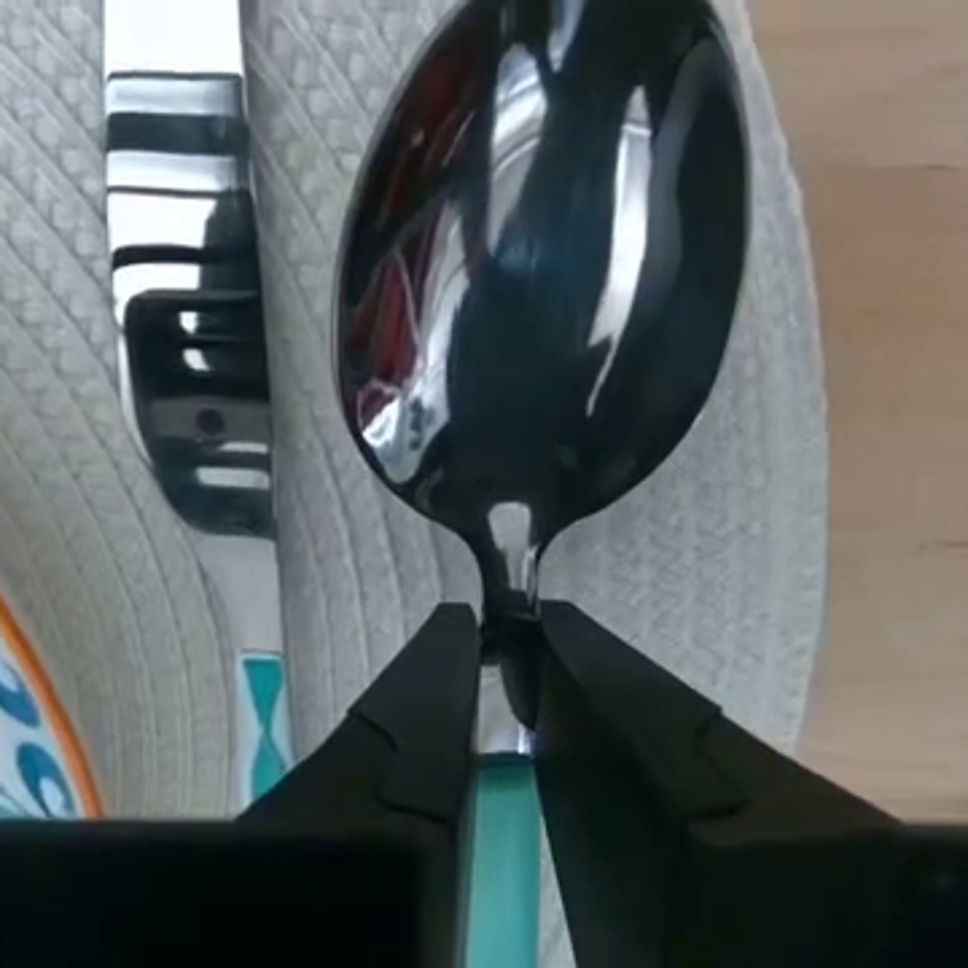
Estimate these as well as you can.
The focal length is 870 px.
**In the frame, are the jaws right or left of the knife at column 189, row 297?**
right

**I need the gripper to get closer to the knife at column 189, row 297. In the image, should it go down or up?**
up

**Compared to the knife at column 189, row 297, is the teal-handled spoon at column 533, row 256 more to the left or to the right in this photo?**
right

